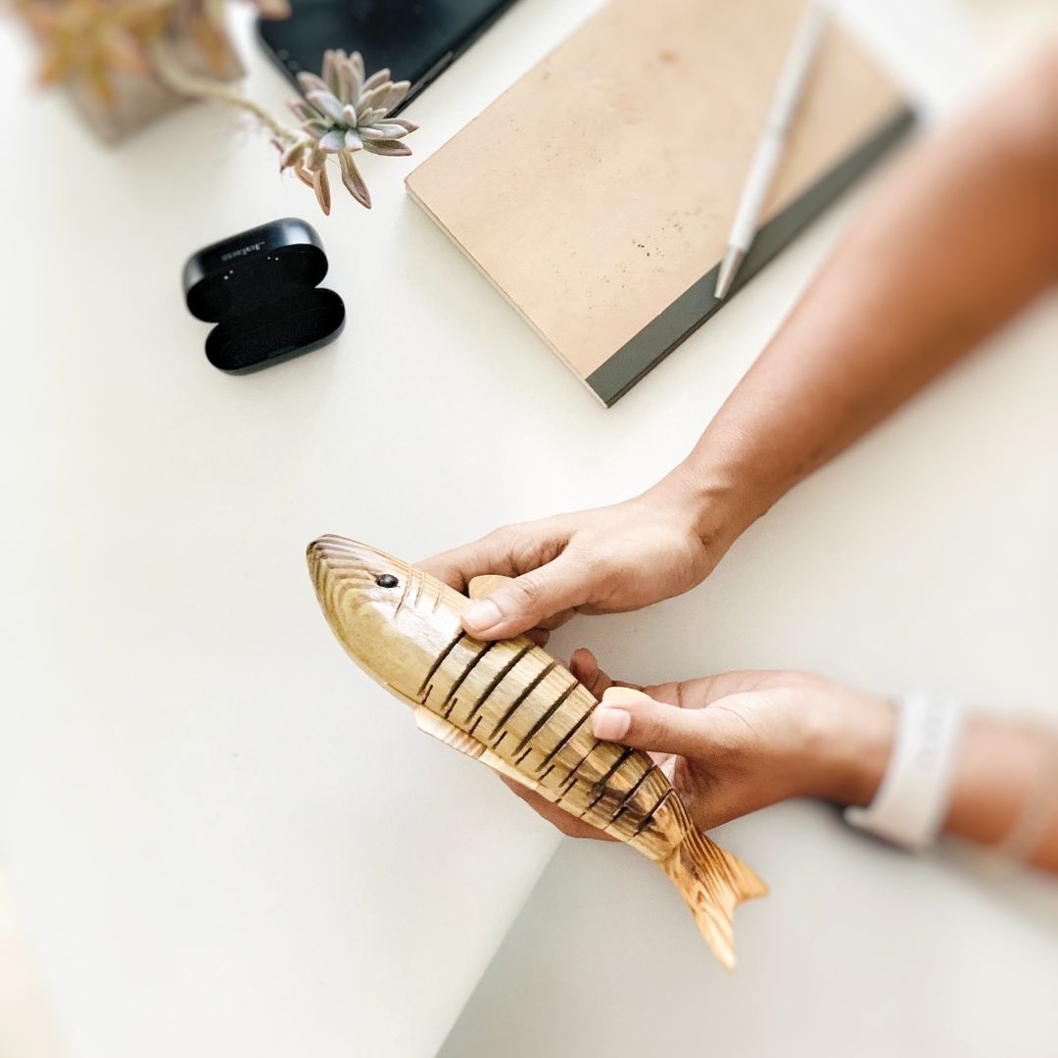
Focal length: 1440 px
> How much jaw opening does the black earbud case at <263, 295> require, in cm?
6.4 centimeters
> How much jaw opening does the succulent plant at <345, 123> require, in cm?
6.2 centimeters
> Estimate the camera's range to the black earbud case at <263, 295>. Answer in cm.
63.9 centimeters
